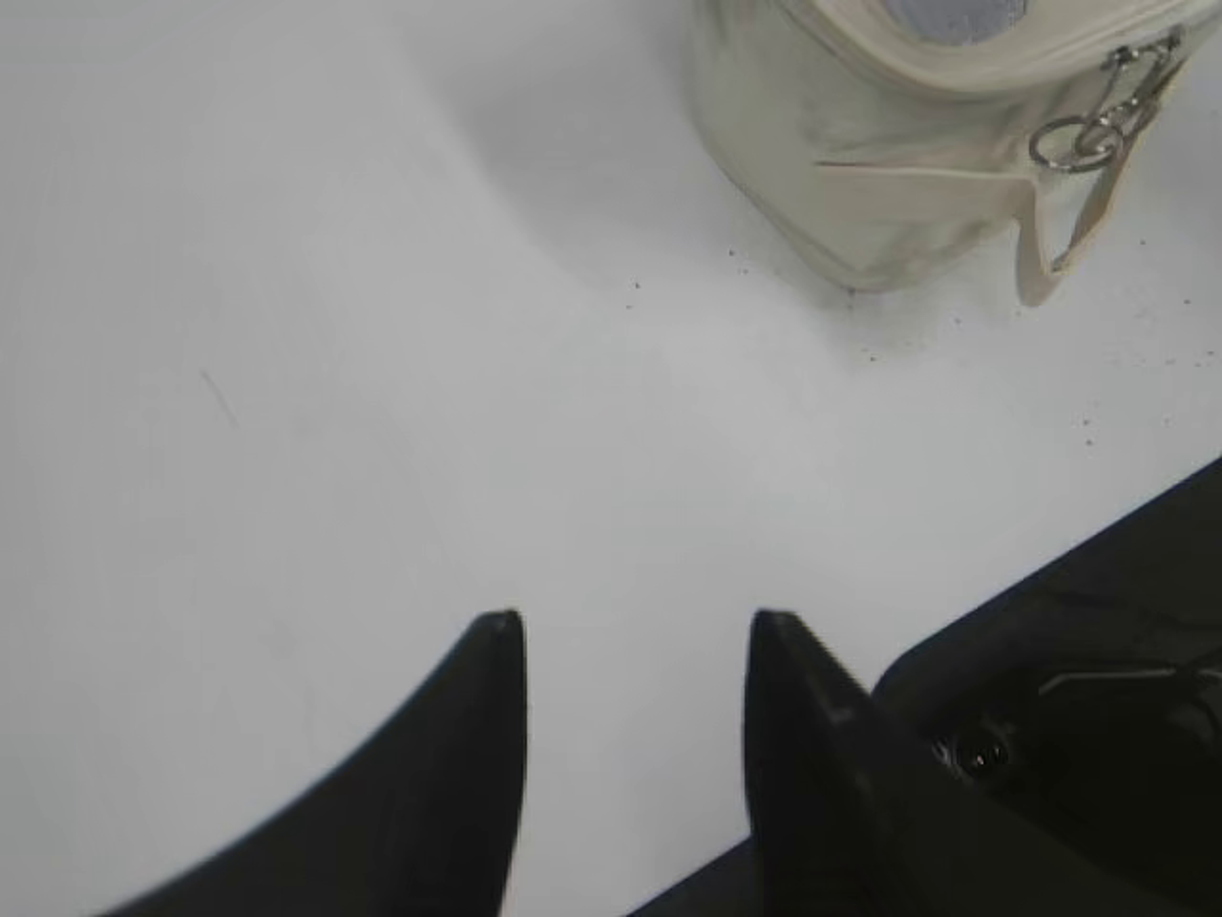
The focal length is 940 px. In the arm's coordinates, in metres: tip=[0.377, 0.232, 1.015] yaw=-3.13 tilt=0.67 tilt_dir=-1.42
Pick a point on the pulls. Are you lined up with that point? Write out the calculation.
Pulls: pixel (1098, 119)
Spot straight below the gripper: (687, 708)
Offset right in the image ≈ 0.149 m
Offset up in the image ≈ 0.203 m
Image right, in the arm's axes = (cos(yaw), sin(yaw)) = (cos(-3.13), sin(-3.13)) = (-1.000, -0.012)
Image up, in the arm's axes = (-sin(yaw), cos(yaw)) = (0.012, -1.000)
Move = offset right * image right + offset up * image up = 0.149 * (-1.000, -0.012) + 0.203 * (0.012, -1.000) = (-0.147, -0.205) m
Target = tip + move = (0.377, 0.232) + (-0.147, -0.205) = (0.230, 0.027) m
Length of the move = sqrt((-0.147)^2 + (-0.205)^2) = 0.252 m
Lined up (within 0.02 m)? 0.252 >= 0.02, so no
